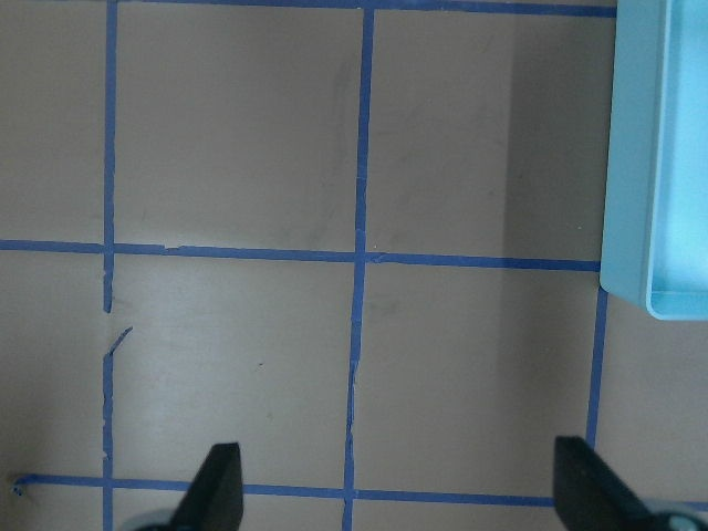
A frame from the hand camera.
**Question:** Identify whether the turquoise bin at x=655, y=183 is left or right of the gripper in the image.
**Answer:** For the turquoise bin at x=655, y=183, it's right.

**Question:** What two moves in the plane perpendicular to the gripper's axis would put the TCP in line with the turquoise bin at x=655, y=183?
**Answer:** The gripper should go 22.0 centimetres to the right and 10.0 centimetres up.

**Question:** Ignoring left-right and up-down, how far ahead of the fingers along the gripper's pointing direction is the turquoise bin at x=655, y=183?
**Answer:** 24.7 centimetres ahead.

